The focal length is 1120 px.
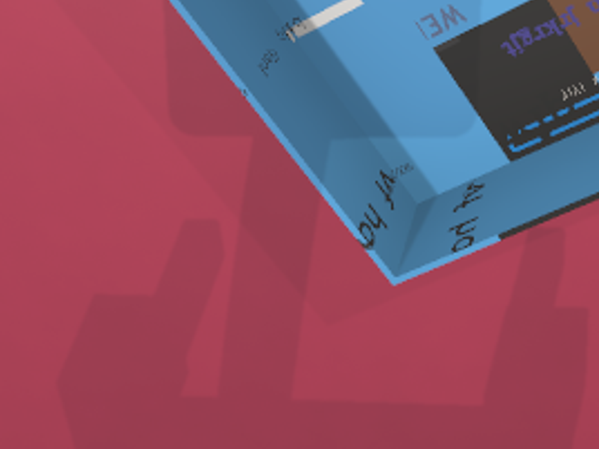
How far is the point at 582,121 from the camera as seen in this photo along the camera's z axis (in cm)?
40.0

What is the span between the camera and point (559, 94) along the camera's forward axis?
0.396 metres

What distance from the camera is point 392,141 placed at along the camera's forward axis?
427mm

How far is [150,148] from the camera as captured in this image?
1.513 ft

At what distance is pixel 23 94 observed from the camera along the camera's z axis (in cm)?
46.1

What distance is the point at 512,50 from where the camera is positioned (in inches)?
15.36

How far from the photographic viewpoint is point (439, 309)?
0.475m
